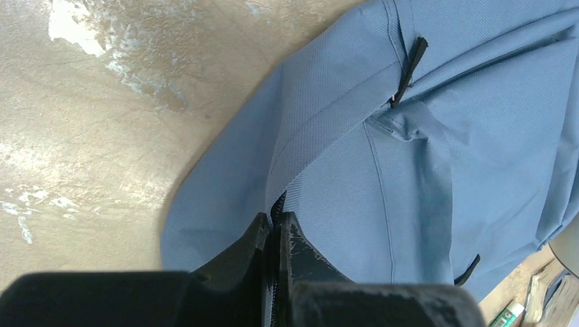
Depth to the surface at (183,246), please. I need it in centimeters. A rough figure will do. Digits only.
21
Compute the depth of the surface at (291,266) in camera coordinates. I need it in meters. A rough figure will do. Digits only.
0.08
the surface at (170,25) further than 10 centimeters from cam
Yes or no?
yes
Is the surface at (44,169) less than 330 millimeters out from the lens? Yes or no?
yes
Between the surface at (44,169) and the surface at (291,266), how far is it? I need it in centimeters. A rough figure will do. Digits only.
16
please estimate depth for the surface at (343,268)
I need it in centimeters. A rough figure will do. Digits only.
26
